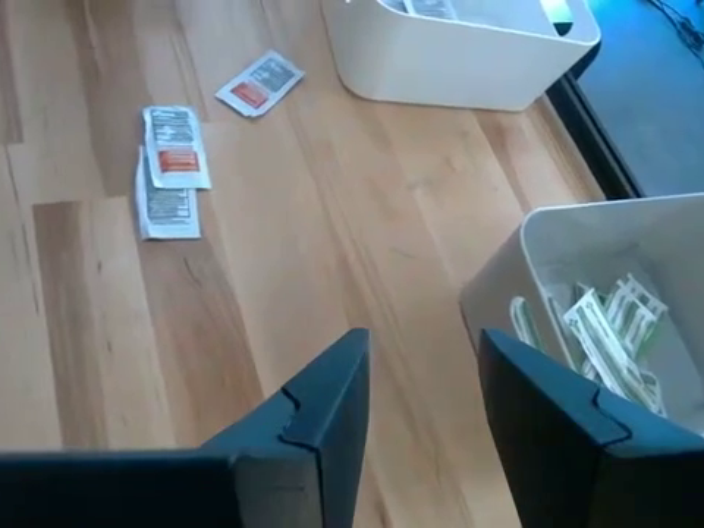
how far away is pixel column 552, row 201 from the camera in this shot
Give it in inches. Close to 14.9 in.
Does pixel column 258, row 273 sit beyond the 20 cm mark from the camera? yep
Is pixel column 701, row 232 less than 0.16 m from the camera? nope
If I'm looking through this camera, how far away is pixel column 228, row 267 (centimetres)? Around 27.6 cm.
